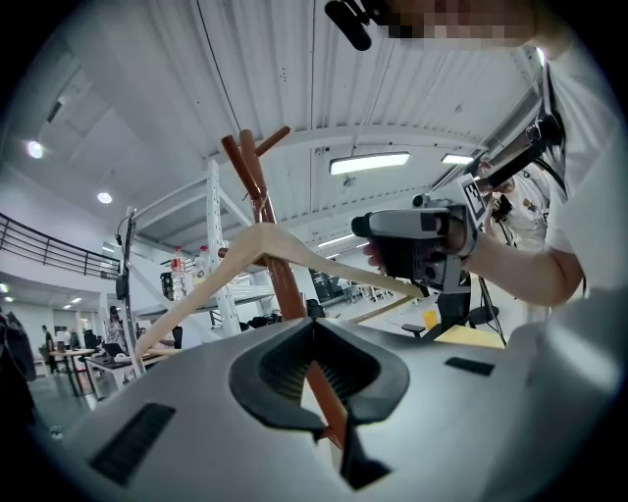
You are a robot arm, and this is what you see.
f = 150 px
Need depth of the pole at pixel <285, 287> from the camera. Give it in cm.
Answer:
Around 19.2 centimeters.
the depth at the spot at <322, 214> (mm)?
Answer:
Maybe 3432 millimeters.
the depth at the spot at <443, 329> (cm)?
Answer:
It's 91.1 centimeters away.
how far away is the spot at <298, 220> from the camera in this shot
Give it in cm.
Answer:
Depth: 338.8 centimeters.
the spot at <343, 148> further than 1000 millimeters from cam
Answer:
Yes.
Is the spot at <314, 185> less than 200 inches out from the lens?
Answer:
Yes.
